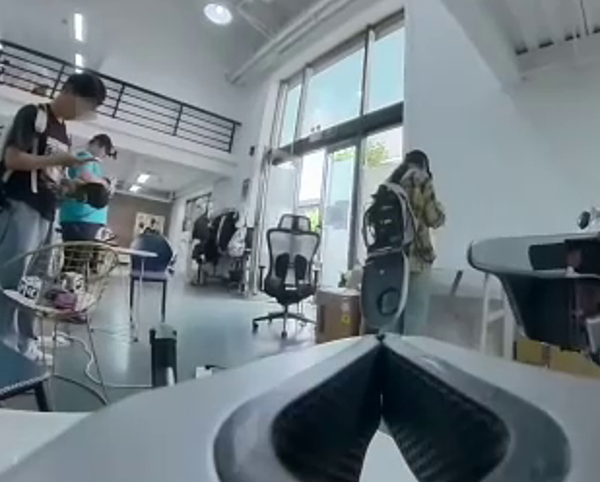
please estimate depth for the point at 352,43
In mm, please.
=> Approximately 4042 millimeters.
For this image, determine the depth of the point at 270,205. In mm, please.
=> Approximately 4605 millimeters.
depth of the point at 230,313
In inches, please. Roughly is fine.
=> Approximately 135 inches.
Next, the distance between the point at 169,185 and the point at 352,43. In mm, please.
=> Approximately 5231 millimeters.
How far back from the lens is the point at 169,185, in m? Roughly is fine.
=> Approximately 6.98 meters.
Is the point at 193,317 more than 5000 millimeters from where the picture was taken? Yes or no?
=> No.
